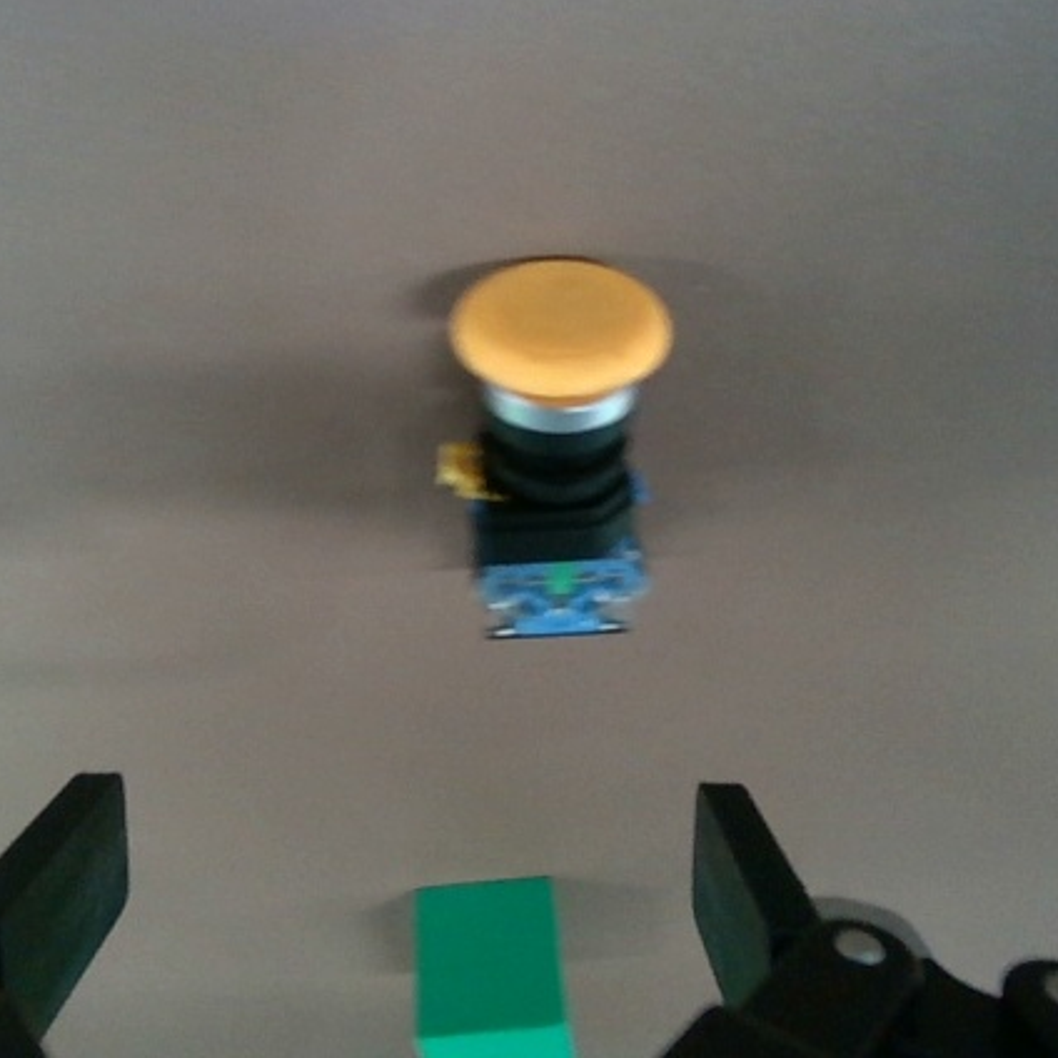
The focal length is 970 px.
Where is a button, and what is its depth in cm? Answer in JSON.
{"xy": [557, 452], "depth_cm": 18.6}
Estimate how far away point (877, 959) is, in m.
0.101
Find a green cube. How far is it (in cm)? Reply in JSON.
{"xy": [487, 986], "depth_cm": 31.4}
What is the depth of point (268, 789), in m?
0.299
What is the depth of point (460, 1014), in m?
0.308
